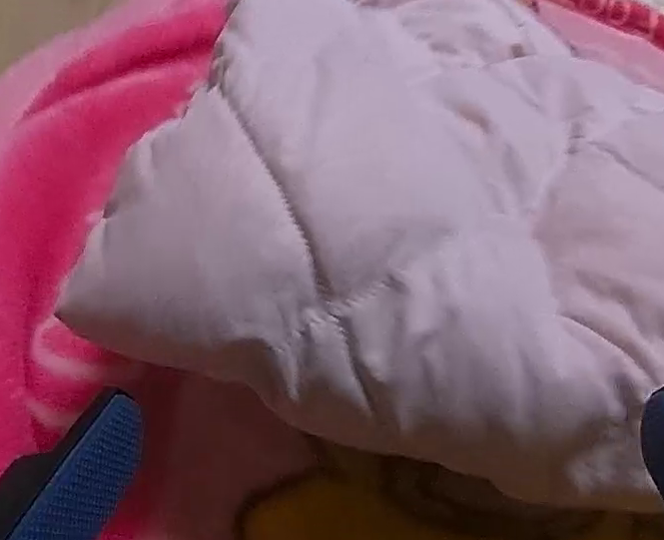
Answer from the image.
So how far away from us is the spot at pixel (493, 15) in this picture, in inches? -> About 11.8 in.
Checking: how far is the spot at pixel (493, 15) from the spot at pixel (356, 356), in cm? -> Best guess: 23.6 cm.
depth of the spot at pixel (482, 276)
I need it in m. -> Close to 0.157 m.
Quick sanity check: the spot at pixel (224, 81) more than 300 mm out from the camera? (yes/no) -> no
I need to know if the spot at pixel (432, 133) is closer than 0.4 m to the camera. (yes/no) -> yes
